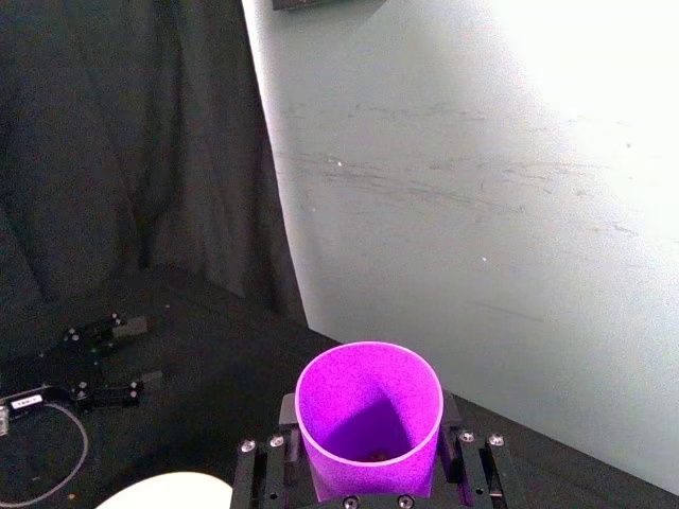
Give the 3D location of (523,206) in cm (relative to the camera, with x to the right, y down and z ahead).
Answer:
(29.2, -7.8, 65.9)

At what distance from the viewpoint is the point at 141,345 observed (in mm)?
633

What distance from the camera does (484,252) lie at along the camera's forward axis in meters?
0.731

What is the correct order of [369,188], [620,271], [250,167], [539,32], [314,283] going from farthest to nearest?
[314,283], [250,167], [369,188], [620,271], [539,32]

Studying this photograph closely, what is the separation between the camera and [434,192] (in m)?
0.753

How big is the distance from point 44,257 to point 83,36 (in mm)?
401

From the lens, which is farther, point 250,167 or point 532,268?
point 250,167

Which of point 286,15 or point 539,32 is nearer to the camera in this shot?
point 539,32

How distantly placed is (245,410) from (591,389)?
22.43 inches

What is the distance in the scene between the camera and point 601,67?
53.2 cm

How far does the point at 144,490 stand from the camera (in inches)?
12.61

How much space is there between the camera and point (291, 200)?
1.014 meters

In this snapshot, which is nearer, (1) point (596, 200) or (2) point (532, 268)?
(1) point (596, 200)

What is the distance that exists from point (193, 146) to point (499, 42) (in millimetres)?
621

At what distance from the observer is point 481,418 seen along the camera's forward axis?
1.495ft

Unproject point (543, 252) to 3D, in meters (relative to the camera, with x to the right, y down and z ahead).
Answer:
(0.327, -0.004, 0.664)

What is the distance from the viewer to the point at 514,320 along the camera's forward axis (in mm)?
741

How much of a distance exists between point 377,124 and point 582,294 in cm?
45.5

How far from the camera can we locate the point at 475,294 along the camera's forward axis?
772 mm

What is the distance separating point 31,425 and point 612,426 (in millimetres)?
849

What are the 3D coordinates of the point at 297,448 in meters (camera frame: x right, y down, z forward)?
(-0.014, 0.065, 0.140)

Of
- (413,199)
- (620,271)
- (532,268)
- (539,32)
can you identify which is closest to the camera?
(539,32)

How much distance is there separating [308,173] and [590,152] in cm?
55.9
